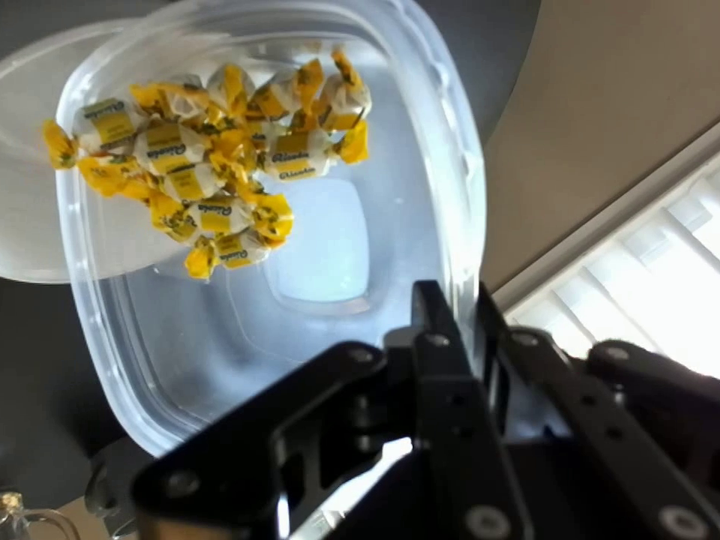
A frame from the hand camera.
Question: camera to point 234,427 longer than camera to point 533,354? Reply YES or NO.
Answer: NO

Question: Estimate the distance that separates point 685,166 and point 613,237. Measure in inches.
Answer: 6.6 inches

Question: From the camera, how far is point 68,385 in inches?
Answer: 21.4 inches

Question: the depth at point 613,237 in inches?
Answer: 38.2 inches

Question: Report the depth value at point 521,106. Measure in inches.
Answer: 32.9 inches

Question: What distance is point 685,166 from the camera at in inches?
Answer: 37.4 inches

